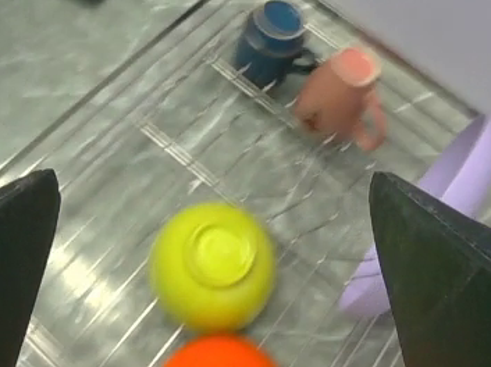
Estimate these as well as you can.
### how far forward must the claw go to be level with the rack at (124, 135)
around 25.1 cm

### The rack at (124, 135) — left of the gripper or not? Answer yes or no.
yes

